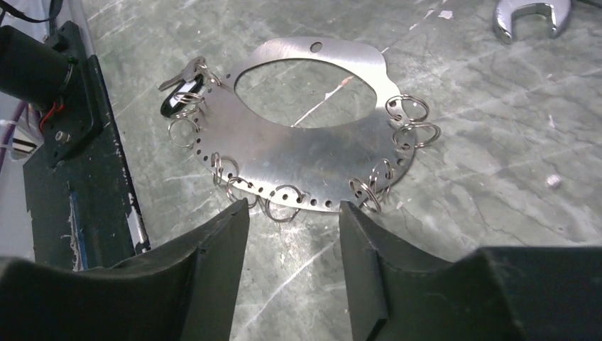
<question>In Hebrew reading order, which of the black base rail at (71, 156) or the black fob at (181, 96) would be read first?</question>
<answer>The black fob.</answer>
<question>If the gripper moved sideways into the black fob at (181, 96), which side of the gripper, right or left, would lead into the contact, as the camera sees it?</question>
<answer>Left.</answer>
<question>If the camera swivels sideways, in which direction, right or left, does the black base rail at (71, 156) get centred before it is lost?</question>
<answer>Left.</answer>
